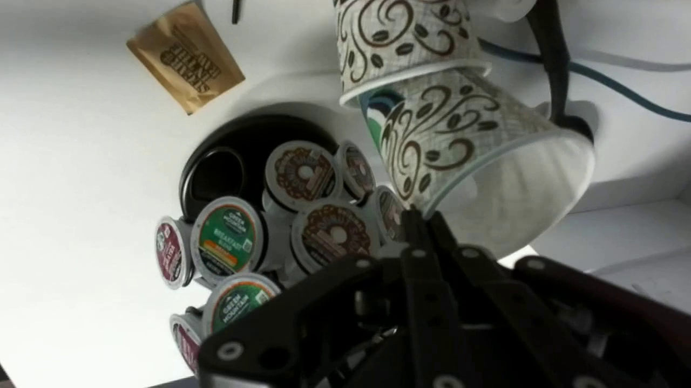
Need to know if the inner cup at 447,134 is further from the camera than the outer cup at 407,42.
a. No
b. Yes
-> a
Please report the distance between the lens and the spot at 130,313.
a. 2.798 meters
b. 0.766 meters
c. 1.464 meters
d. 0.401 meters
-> d
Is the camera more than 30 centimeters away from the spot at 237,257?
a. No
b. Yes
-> a
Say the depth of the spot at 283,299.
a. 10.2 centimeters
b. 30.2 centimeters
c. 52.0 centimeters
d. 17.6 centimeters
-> a
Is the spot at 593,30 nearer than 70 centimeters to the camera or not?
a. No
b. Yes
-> b
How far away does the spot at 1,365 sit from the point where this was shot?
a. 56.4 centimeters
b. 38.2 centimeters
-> b
